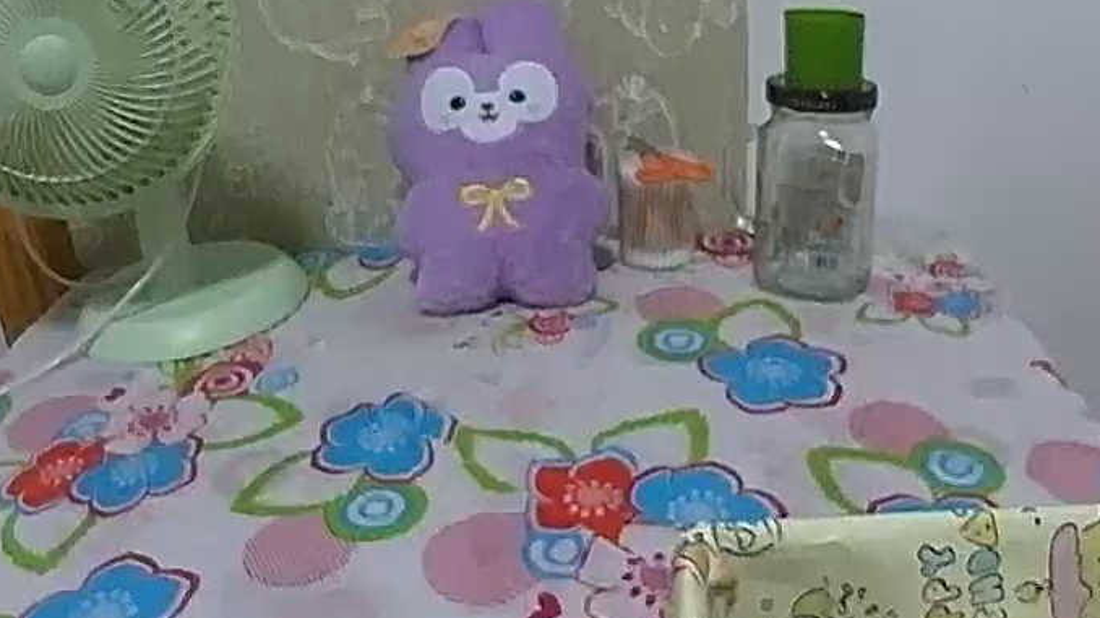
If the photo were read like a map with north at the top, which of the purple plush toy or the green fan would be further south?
The purple plush toy.
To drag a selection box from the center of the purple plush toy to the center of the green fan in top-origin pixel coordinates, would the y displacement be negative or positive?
Negative.
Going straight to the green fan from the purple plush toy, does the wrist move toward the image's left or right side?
Left.
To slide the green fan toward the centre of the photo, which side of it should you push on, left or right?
Left.
